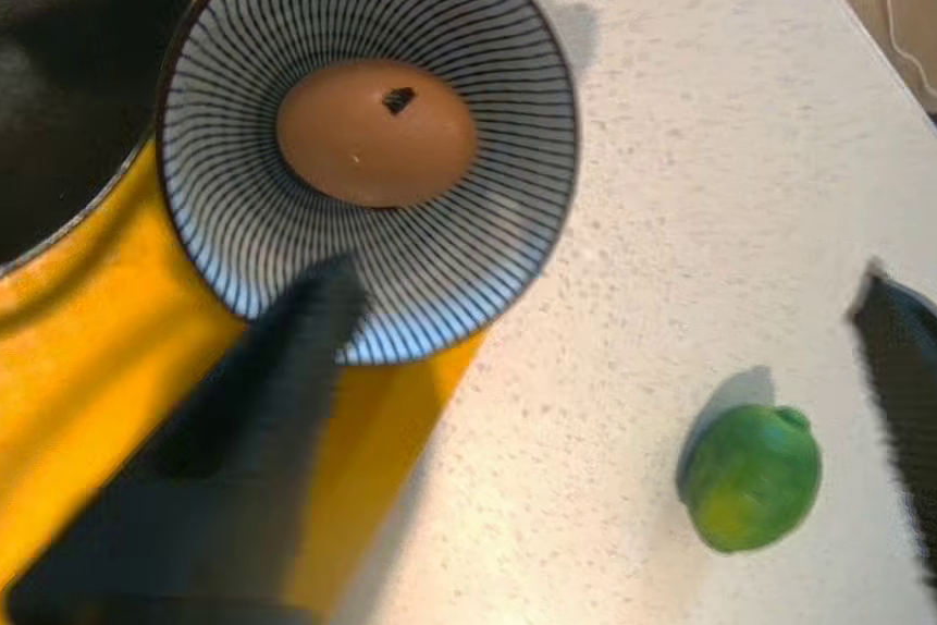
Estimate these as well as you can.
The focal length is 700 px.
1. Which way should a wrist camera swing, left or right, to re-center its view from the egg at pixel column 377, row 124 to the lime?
right
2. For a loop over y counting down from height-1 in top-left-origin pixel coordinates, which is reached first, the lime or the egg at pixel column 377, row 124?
the lime
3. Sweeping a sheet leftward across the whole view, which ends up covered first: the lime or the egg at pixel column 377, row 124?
the lime
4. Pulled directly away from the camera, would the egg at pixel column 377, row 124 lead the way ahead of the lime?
no
